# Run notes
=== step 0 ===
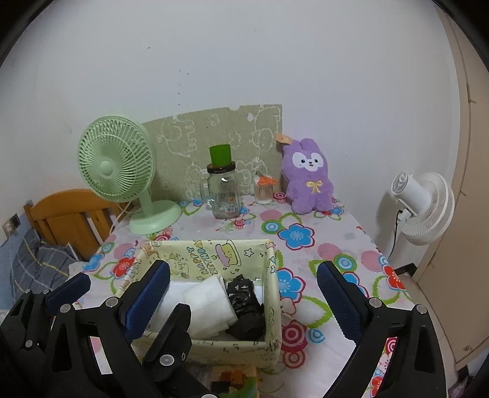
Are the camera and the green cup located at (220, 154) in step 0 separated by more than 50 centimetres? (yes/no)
No.
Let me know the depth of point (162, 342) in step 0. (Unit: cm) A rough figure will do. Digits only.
7
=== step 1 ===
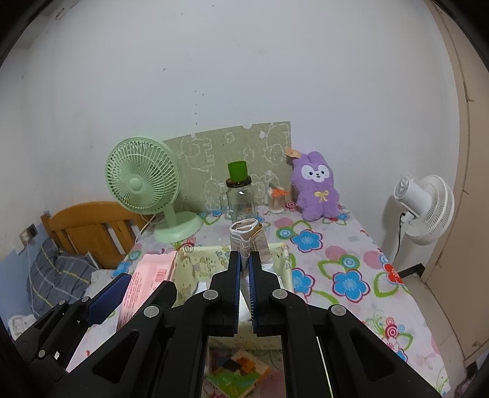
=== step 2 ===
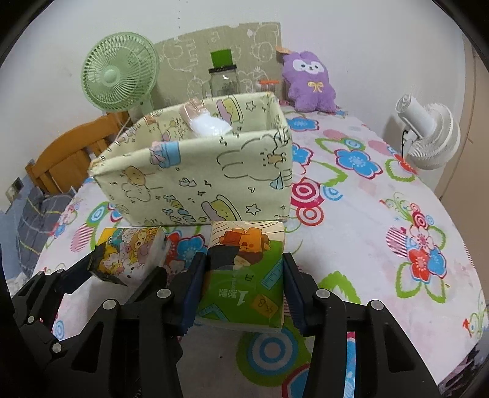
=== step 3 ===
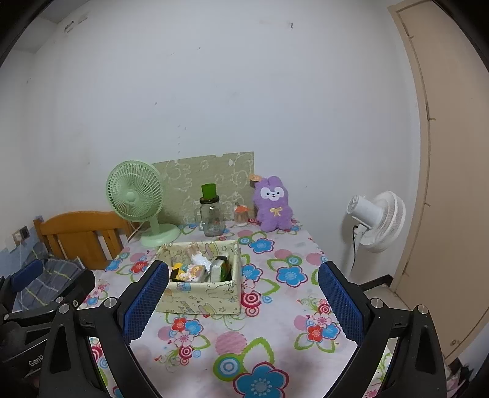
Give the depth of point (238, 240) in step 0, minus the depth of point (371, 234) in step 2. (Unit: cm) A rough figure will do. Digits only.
10
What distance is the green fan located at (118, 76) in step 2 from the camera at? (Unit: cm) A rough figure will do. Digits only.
27
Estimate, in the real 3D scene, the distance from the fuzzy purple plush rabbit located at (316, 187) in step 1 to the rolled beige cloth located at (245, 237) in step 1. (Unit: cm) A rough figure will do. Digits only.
46
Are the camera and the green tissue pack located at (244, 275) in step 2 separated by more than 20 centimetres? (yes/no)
No.
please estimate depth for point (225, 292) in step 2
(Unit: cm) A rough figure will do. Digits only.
10
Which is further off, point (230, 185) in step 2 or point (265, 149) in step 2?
point (230, 185) in step 2
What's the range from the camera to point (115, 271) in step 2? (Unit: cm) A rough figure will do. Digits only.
12
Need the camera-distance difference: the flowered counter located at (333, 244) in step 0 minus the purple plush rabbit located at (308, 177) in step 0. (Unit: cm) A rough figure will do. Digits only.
-10
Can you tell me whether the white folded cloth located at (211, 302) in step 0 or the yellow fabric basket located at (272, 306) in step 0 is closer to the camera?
yellow fabric basket
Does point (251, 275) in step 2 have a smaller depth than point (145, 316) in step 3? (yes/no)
No.
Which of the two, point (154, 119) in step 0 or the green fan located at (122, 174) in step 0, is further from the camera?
point (154, 119) in step 0
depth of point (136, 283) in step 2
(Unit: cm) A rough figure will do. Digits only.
12
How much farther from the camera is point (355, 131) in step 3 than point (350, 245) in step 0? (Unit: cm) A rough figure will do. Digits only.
37
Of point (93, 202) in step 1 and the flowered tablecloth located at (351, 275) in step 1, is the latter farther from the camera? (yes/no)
No.
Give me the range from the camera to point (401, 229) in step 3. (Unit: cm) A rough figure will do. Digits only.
56
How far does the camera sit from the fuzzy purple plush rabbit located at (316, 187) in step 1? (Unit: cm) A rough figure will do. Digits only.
52
